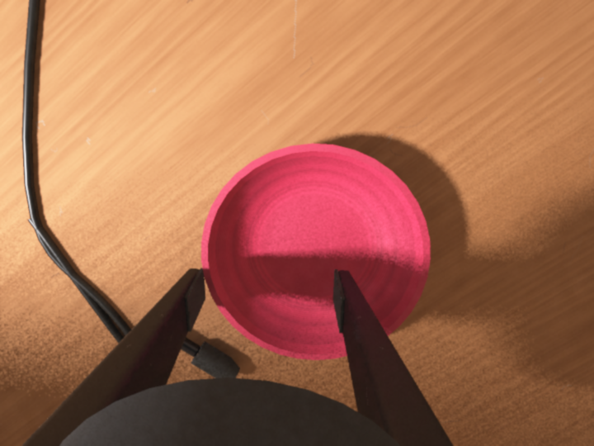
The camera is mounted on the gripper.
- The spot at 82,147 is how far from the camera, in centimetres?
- 17.6 centimetres
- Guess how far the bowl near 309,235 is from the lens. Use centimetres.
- 17.8 centimetres
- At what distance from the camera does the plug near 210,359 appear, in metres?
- 0.190 metres
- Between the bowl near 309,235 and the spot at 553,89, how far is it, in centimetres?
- 12.3 centimetres
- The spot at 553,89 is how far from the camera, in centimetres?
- 16.0 centimetres
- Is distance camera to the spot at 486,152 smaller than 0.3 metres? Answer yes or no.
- yes
